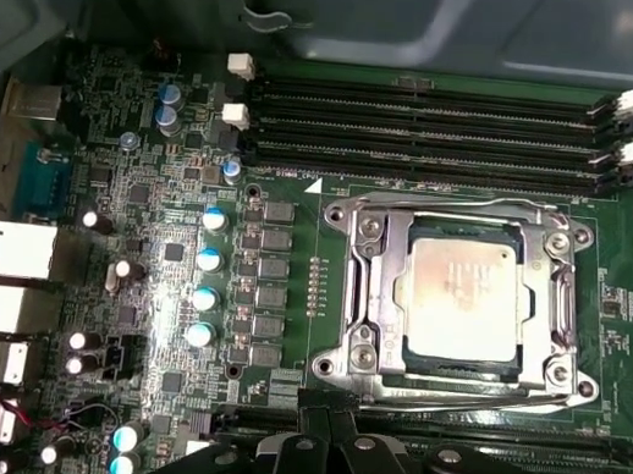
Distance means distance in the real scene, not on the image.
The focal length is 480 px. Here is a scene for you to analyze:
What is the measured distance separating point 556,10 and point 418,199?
7.7cm

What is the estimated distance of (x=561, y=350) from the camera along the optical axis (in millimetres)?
175

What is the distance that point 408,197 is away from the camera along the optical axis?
0.185 metres

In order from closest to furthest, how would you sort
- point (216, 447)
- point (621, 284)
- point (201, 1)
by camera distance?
point (216, 447), point (201, 1), point (621, 284)

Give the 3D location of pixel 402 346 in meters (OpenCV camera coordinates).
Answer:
(0.030, 0.038, 0.170)

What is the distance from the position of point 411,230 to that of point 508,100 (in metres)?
0.066

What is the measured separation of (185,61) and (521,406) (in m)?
0.182

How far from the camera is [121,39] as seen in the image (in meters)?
0.186

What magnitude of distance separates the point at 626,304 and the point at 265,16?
0.171 meters

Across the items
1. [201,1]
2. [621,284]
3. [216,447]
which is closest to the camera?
[216,447]

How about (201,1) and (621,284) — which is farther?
(621,284)

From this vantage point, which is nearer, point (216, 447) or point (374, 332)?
point (216, 447)

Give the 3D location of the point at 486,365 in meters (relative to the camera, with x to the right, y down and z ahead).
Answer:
(0.060, 0.045, 0.172)

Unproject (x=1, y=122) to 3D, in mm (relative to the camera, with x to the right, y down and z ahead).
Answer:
(-104, -38, 153)

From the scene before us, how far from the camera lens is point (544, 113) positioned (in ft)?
0.627

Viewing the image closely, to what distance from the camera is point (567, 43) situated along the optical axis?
175 millimetres

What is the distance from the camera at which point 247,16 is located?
172 millimetres

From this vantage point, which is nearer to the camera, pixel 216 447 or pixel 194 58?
pixel 216 447

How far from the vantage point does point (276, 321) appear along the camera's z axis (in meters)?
0.169

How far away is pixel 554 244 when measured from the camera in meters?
0.181

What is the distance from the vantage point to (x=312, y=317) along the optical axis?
0.578 feet
